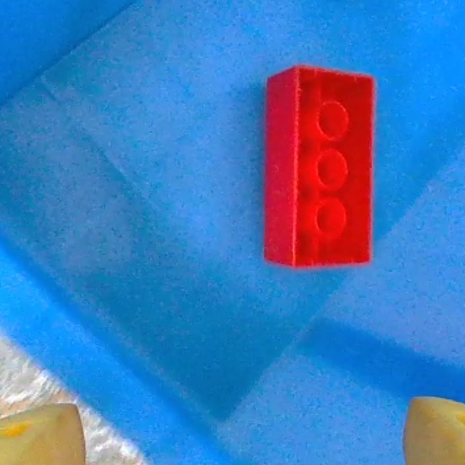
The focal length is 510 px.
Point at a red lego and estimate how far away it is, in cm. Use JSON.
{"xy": [321, 109], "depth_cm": 17.0}
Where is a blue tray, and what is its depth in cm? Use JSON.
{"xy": [75, 192], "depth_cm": 15.6}
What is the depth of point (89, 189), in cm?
15.8
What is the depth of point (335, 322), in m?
0.191
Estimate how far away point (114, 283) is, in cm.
16.3
